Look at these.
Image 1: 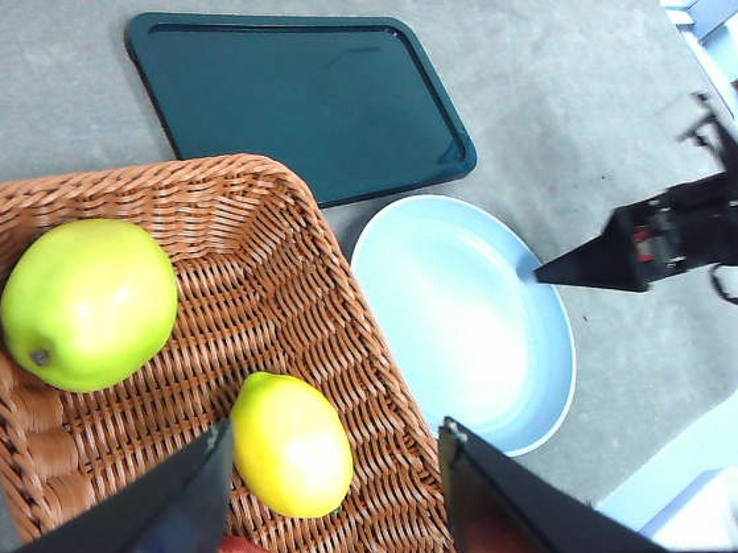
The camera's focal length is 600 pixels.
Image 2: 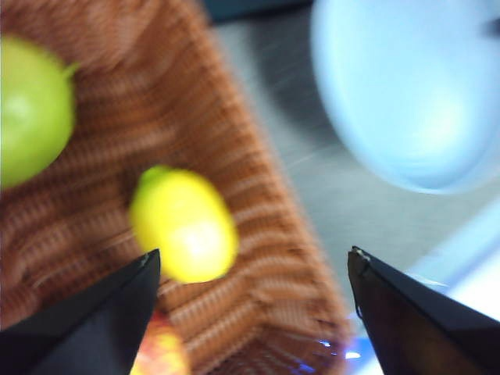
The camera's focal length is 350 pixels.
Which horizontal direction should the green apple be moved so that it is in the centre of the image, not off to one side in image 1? right
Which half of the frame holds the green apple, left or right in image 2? left
